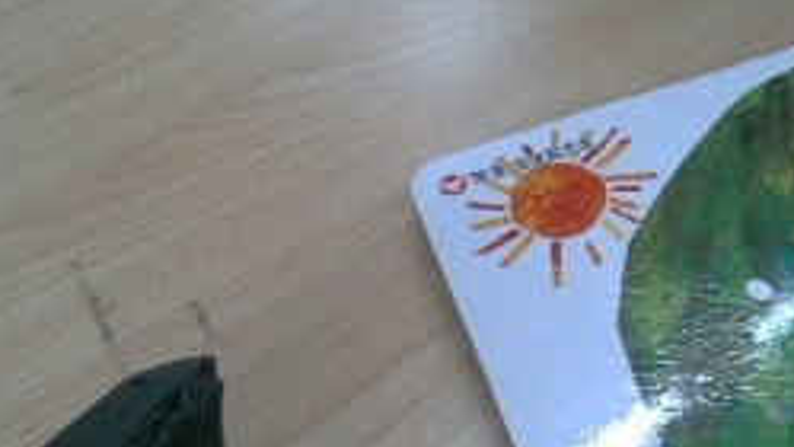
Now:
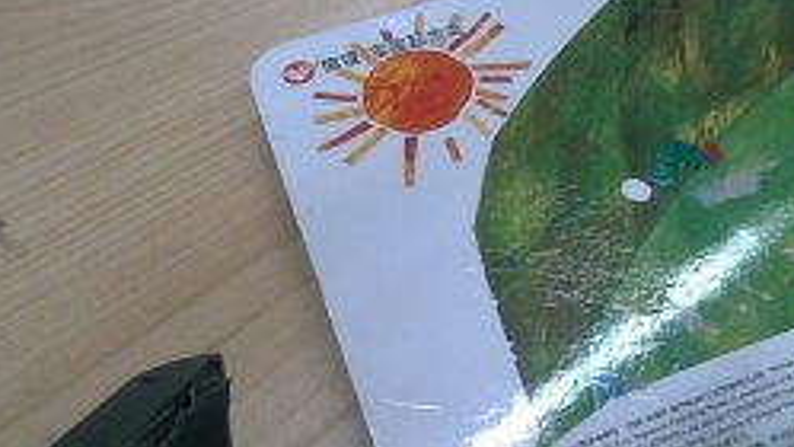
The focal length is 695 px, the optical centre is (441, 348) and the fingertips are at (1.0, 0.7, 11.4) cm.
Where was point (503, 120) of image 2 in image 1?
[636, 225]
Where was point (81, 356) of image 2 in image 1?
[280, 431]
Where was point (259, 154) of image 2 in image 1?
[416, 253]
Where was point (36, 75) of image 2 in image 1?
[223, 184]
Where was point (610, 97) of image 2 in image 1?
[731, 204]
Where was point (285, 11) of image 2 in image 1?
[430, 122]
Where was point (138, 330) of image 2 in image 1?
[326, 409]
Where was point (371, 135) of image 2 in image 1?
[521, 241]
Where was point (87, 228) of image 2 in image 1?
[275, 319]
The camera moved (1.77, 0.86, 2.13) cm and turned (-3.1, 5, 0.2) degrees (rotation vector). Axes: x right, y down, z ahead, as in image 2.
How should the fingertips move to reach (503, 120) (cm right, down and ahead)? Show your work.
In image 1: (636, 225)
Lens distortion: small
Corrected for the turn = (636, 225) rotated by (3.1, -5, -0.2) degrees = (573, 188)
Shift in x = 573 - 503 = 70 px
Pixels from centre = 573 - 441 = 132 px
Depth = (focal length * move right - pixels from centre * move ahead) / shift = (695 * 1.77 - 132 * 2.13) / 70 = (1230.15 - 281.16) / 70 = 948.99 / 70 = 13.6 cm
Right of the camera = (x - centre x) * depth / focal length = (503 - 441) * 13.6 / 695 = 1.2 cm
Down from the camera = (y - centre y) * depth / focal length = (120 - 348) * 13.6 / 695 = -4.5 cm
From the fingertips = (right, down, depth) - fingertips = (1.2, -4.5, 13.6) - (1.0, 0.7, 11.4) = (0.2, -5.2, 2.2) cm
Between the fingers? no
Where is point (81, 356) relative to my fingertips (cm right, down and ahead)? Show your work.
In image 1: (280, 431)
Lens distortion: small
Corrected for the turn = (280, 431) rotated by (3.1, -5, -0.2) degrees = (216, 395)
Shift in x = 216 - 81 = 135 px
Pixels from centre = 216 - 441 = -225 px
Depth = (focal length * move right - pixels from centre * move ahead) / shift = (695 * 1.77 - (-225) * 2.13) / 135 = (1230.15 - (-479.25)) / 135 = 1709.4 / 135 = 12.7 cm
Right of the camera = (x - centre x) * depth / focal length = (81 - 441) * 12.7 / 695 = -6.6 cm
Down from the camera = (y - centre y) * depth / focal length = (356 - 348) * 12.7 / 695 = 0.1 cm
From the fingertips = (right, down, depth) - fingertips = (-6.6, 0.1, 12.7) - (1.0, 0.7, 11.4) = (-7.6, -0.6, 1.3) cm
Between the fingers? no
